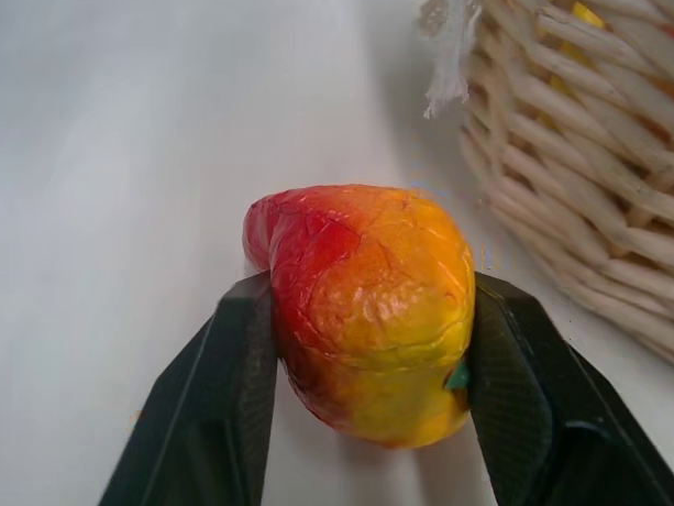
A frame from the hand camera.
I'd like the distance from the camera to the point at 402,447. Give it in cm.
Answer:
8.4 cm
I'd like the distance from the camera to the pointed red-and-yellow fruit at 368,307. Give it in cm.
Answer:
7.1 cm
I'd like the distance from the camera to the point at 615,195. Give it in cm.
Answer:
9.8 cm
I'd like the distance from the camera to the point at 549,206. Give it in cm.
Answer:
11.5 cm
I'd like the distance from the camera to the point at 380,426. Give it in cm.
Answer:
7.9 cm
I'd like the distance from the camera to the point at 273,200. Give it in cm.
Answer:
11.0 cm
